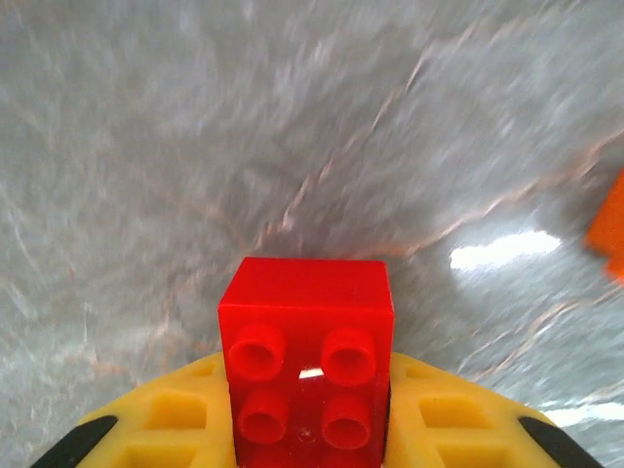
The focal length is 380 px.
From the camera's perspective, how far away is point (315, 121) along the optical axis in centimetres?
8.5

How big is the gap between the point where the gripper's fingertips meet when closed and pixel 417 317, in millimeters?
29

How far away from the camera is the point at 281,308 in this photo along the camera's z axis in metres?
0.064

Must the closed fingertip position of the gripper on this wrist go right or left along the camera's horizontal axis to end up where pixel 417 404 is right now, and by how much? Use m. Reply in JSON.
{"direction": "right", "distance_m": 0.018}

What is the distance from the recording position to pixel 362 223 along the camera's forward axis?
91 mm

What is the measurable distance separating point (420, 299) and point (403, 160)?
0.035 m

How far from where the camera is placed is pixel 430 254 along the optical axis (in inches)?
3.63

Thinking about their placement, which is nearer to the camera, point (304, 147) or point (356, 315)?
point (356, 315)

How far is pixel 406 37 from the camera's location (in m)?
0.079

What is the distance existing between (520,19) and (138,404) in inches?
4.06

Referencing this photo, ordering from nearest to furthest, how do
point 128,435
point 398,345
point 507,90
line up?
point 128,435 → point 507,90 → point 398,345

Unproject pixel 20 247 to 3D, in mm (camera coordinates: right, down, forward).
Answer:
(-80, 4, 102)

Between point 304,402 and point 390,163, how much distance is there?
0.174 ft

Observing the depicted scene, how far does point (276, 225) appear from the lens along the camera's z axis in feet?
0.307

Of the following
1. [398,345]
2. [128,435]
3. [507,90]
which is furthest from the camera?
[398,345]

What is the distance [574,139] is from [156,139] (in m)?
0.094

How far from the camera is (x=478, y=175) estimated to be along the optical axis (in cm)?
8.6

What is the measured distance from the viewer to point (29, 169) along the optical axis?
3.74 inches

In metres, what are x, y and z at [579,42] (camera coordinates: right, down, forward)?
(0.053, -0.038, 0.076)

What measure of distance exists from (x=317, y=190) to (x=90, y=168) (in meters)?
0.057

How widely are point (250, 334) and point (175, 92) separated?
0.058m

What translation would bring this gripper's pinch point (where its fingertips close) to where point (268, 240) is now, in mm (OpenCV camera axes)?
(-12, -33, 2)

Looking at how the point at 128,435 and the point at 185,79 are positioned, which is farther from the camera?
the point at 185,79

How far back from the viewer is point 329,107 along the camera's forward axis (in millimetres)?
84

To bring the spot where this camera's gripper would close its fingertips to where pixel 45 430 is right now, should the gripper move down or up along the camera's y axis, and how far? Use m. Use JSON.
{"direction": "down", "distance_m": 0.029}

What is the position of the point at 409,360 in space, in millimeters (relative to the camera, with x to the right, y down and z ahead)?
(21, 29, 84)

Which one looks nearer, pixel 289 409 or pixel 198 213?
pixel 289 409
